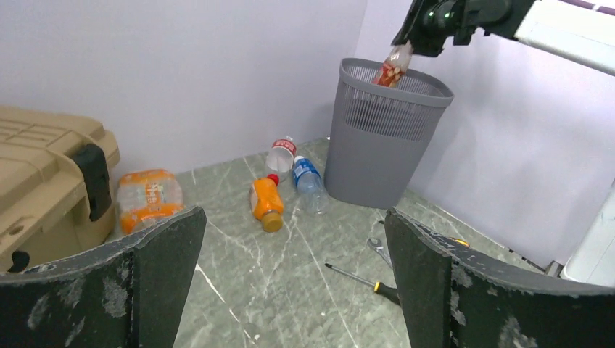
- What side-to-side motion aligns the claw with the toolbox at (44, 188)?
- Maybe 12.1 inches left.
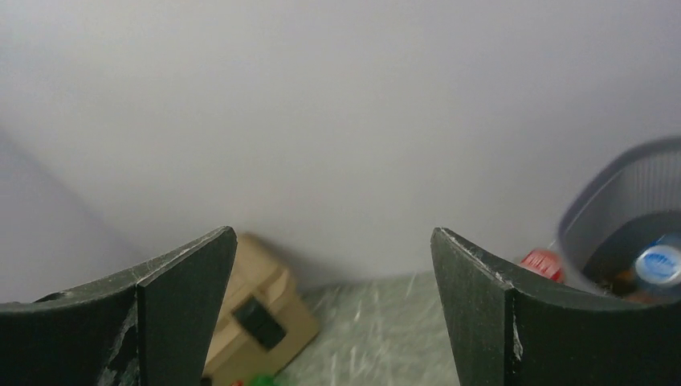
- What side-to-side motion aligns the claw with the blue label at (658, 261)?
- Maybe 12.1 inches right.
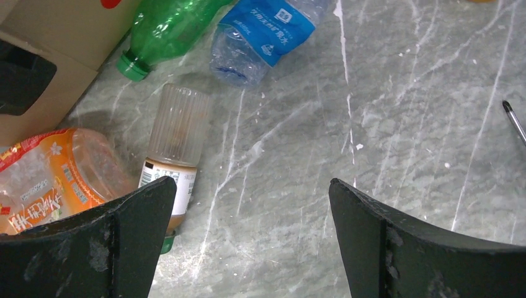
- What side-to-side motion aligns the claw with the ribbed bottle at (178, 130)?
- Maybe 3.1 inches left.
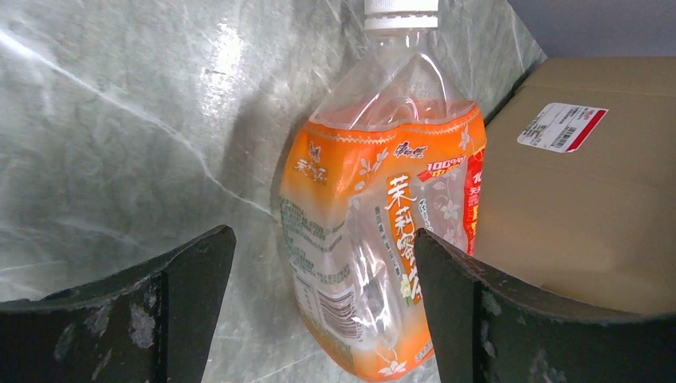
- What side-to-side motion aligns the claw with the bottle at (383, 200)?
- Maybe 1.1 inches right.
